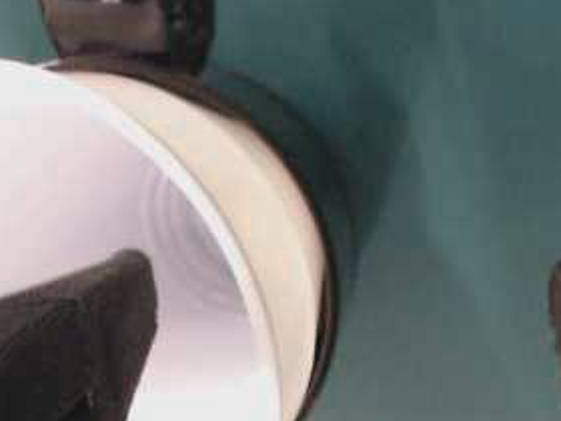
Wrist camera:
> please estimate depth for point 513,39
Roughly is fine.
26 cm
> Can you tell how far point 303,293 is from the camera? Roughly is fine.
19 cm
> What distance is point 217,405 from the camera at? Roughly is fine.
23 cm
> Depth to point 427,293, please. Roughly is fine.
26 cm
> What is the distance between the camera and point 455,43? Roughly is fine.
26 cm
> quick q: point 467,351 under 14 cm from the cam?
No
